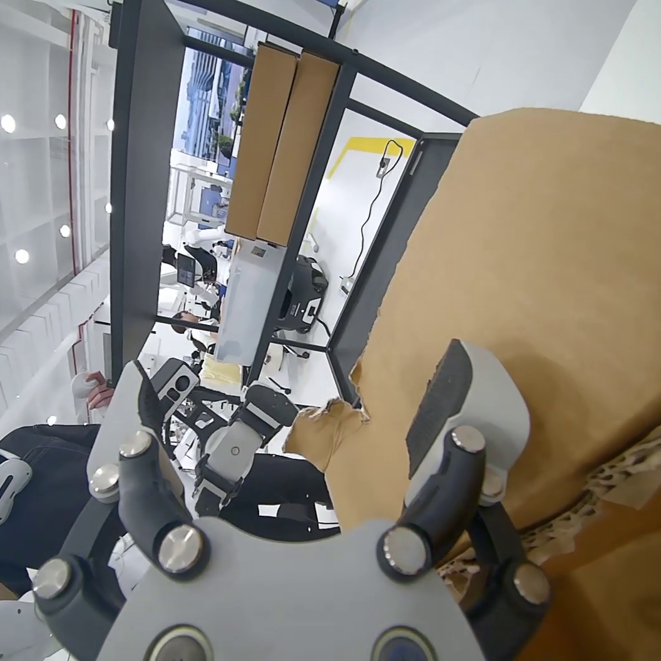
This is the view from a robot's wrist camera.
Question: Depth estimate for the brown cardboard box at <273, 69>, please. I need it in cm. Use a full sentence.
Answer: Seen from the camera, the brown cardboard box at <273, 69> lies at a depth of 42.8 cm.

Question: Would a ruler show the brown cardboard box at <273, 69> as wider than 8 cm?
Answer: Nope

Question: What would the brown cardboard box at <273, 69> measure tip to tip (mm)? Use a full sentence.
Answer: Based on the photo, the length of the brown cardboard box at <273, 69> is estimated at 289 mm.

